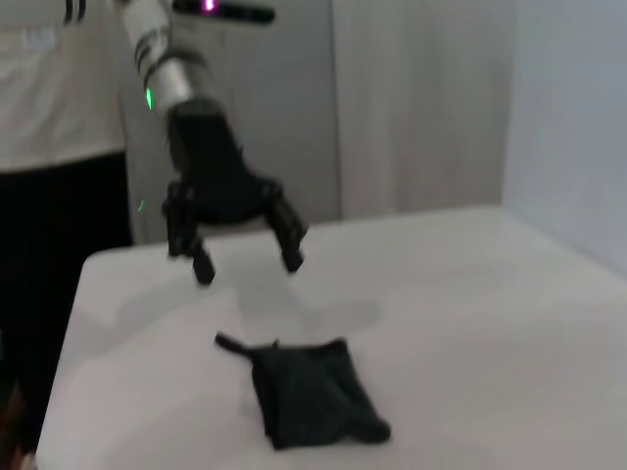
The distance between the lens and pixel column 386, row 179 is 1633 mm.
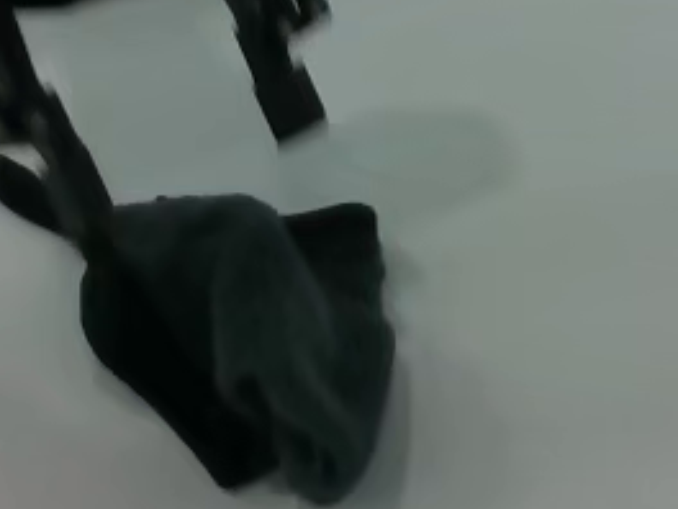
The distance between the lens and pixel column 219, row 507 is 389 mm.
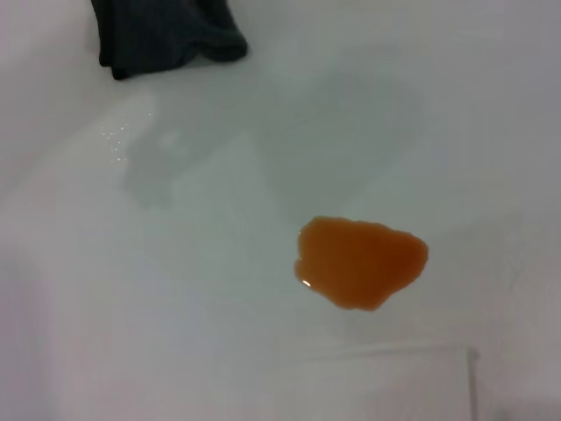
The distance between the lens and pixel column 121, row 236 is 303 mm.
